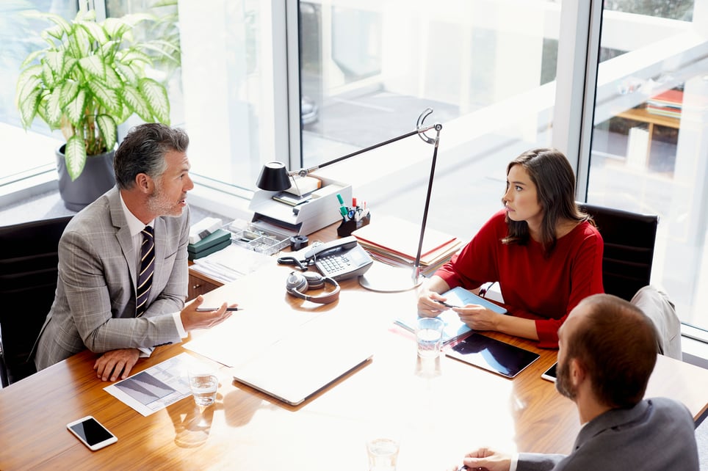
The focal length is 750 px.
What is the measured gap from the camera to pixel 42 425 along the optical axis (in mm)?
2029

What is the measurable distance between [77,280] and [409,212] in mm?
2399

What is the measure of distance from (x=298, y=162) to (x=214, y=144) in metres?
0.73

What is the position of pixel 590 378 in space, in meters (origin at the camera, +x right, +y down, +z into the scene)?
(0.50, 0.31, 1.59)

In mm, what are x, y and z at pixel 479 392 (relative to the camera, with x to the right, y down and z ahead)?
(370, 463, 2207)

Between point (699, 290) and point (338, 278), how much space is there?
5.84 ft

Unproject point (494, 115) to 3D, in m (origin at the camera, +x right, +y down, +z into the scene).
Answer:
(0.74, -0.63, 3.93)

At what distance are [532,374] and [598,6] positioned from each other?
1.88 m

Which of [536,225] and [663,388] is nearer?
[663,388]

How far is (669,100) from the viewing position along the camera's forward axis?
132 inches

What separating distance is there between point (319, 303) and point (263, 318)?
230 millimetres

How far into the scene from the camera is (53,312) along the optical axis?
2.58 metres

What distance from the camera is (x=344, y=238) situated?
3055mm

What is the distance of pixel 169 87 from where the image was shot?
5.21 meters

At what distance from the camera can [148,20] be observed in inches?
202

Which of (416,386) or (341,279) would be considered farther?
(341,279)

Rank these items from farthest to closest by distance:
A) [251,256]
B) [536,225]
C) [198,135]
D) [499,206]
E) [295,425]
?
[198,135] → [499,206] → [251,256] → [536,225] → [295,425]

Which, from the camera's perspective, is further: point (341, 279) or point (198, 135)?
point (198, 135)

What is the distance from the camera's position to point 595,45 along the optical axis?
340cm

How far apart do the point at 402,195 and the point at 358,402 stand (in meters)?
2.46

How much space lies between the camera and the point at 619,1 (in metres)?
3.31

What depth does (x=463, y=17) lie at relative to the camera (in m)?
3.83

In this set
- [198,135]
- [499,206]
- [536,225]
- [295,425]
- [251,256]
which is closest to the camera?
[295,425]
